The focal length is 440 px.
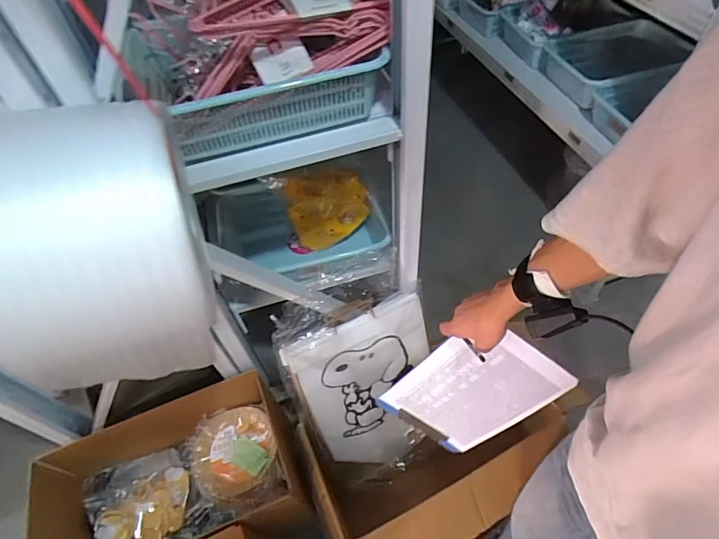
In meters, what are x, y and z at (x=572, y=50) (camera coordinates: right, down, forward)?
(0.663, -0.681, 1.359)

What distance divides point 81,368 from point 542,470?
65.4cm

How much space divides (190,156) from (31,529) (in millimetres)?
907

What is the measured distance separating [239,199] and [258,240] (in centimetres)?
14.7

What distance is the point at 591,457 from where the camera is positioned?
51.1cm

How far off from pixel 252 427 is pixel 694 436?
1023mm

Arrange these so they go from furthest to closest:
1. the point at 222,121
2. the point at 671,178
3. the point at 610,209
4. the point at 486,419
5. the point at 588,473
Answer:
1. the point at 486,419
2. the point at 222,121
3. the point at 588,473
4. the point at 610,209
5. the point at 671,178

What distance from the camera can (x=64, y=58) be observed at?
503 mm

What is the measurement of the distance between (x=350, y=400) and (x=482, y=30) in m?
1.357

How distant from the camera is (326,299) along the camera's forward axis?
1.065 meters

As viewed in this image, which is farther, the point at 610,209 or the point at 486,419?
the point at 486,419

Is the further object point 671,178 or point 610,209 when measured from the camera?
point 610,209

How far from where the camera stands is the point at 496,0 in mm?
1501

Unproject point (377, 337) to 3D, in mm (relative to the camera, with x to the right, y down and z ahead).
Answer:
(43, 164, 1055)

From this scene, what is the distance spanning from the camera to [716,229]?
277mm

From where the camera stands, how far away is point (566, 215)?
39.2cm

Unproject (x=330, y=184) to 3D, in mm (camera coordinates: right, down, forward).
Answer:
(-70, -207, 1065)

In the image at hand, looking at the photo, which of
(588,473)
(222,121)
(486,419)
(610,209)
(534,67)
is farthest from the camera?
(534,67)

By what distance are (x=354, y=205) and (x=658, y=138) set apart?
82.5 centimetres

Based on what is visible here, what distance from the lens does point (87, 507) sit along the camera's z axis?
1.054 meters

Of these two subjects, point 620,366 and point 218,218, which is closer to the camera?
point 218,218

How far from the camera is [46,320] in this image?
1.369ft

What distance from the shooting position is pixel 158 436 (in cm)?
109.3
